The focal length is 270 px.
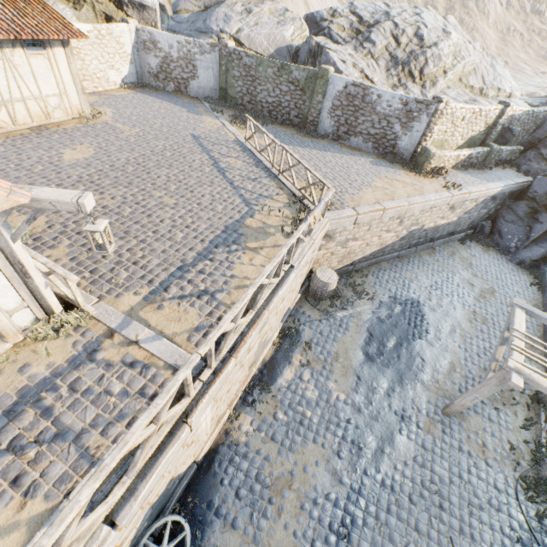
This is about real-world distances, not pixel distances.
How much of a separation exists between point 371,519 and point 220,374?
5.47m

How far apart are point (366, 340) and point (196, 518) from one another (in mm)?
7377

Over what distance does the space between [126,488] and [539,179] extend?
863 inches

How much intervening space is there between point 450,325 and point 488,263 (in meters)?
6.51

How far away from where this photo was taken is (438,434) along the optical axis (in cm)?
833

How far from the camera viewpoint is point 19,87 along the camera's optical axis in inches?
416

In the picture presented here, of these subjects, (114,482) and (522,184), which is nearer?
(114,482)

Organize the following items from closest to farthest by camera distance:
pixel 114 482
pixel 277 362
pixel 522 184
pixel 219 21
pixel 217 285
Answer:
pixel 114 482 < pixel 217 285 < pixel 277 362 < pixel 522 184 < pixel 219 21

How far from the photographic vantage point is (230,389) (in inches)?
273

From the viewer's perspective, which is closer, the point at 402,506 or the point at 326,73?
the point at 402,506

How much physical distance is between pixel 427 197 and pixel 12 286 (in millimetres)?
14026

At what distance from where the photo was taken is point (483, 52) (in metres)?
23.4

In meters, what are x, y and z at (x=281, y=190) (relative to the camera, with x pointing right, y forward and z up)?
(0.32, 10.90, 3.32)

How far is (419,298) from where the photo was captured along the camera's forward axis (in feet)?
40.9

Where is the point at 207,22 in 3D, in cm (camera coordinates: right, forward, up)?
(-421, 1739, 1595)

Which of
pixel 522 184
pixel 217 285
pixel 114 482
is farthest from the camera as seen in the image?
pixel 522 184

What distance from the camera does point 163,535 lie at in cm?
594

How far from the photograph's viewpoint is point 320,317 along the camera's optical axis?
10.8m

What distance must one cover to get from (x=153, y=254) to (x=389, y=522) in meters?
8.96

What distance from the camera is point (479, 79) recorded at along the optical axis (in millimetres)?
21078

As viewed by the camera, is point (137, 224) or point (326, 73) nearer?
point (137, 224)

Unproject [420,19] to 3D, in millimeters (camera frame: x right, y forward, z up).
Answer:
(11146, 20797, 19335)

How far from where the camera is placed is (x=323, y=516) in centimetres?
657
